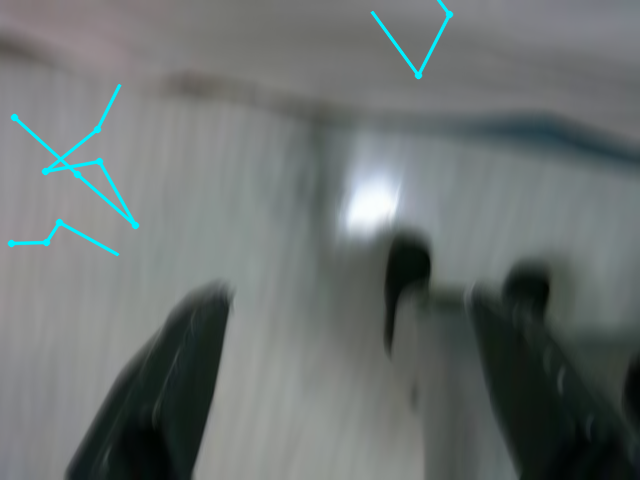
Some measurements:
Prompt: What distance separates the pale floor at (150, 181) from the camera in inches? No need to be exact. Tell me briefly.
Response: Around 27 inches.

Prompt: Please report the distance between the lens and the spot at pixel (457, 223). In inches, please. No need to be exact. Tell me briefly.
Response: 25 inches, roughly.

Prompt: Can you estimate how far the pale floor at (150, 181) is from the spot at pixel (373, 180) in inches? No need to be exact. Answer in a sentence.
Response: I get 15 inches.

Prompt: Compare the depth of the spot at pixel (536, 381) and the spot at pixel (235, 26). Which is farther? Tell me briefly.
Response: The spot at pixel (235, 26), by depth.

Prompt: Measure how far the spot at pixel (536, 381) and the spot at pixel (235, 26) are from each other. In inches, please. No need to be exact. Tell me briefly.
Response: Around 12 inches.

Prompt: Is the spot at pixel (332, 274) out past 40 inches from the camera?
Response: No

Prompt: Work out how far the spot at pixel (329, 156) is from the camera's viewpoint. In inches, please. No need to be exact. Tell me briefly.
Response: 25 inches.

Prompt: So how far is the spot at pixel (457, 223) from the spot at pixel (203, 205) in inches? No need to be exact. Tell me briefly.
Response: Looks like 16 inches.

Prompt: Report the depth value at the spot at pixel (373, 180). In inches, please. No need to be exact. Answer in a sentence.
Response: It's 25 inches away.

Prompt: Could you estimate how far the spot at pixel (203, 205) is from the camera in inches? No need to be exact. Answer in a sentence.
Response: It's 26 inches away.

